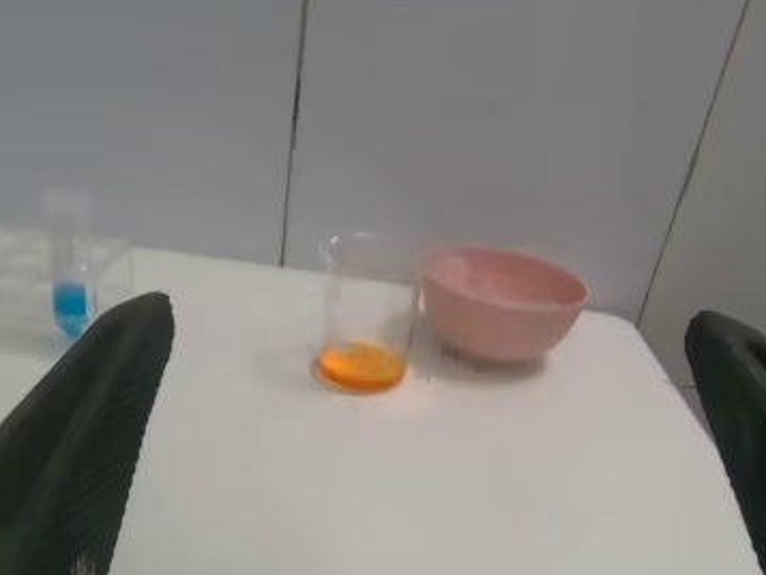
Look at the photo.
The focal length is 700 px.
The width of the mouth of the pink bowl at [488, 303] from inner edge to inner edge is 0.14 m.
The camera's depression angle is 21 degrees.
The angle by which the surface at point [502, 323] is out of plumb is 17 degrees.
